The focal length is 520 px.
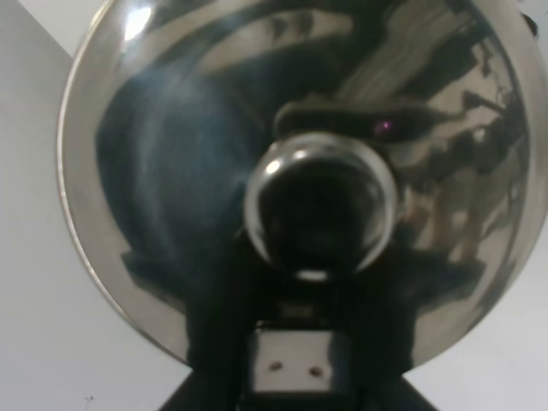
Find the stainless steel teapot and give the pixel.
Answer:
(155, 171)

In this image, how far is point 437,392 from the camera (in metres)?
0.337

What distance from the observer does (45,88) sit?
1.174ft

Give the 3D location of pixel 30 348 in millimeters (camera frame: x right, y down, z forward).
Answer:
(-164, 98, 354)

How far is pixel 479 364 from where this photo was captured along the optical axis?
300 millimetres

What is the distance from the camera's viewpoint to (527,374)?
0.925ft

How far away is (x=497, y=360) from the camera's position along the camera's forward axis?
290mm

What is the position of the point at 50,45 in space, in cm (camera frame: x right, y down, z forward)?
(-14.0, -9.9, 33.0)

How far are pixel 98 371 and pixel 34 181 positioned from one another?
141 millimetres

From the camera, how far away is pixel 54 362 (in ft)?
1.172

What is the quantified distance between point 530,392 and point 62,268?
0.306 meters

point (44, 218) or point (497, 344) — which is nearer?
point (497, 344)

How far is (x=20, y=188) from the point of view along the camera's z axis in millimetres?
368

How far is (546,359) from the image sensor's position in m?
0.267

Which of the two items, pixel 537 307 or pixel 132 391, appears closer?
pixel 537 307

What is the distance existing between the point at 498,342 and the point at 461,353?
29 mm

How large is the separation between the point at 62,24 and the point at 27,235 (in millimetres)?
148
